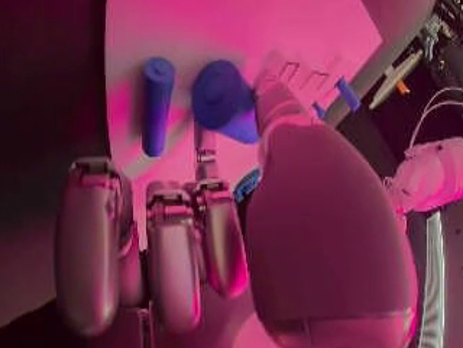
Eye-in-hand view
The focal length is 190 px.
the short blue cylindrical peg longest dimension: 4.8cm
